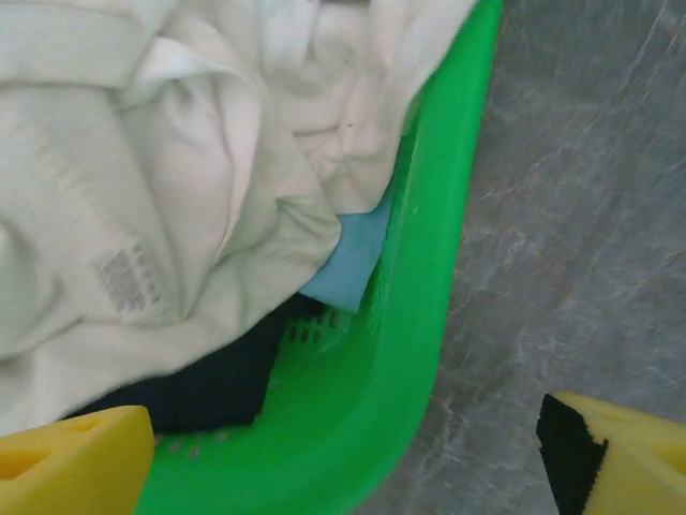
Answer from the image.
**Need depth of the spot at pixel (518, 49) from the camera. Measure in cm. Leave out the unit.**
21.1

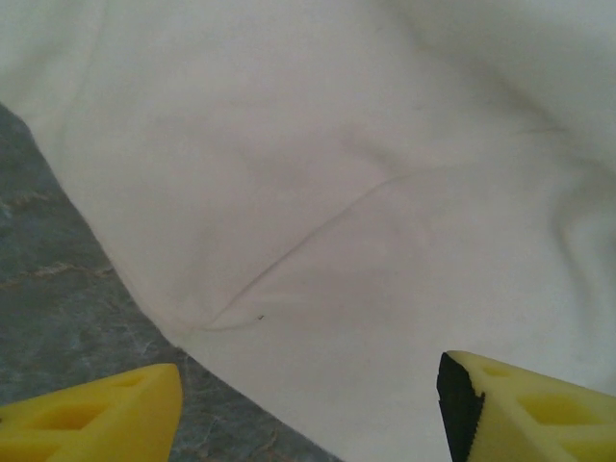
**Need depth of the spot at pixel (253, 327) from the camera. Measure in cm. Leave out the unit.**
13.7

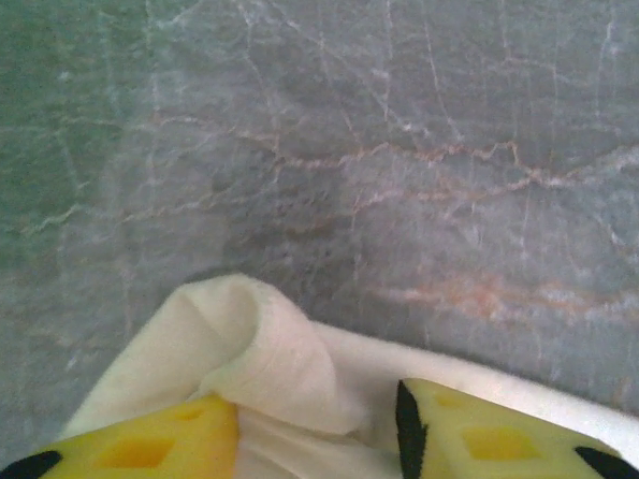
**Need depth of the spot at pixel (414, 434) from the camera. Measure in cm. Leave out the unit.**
8.0

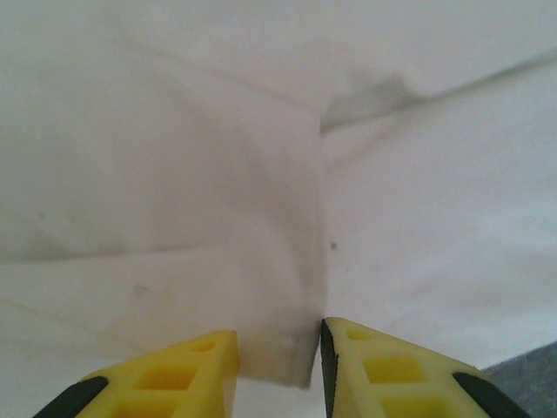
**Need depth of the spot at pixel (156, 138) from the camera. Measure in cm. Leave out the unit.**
11.1

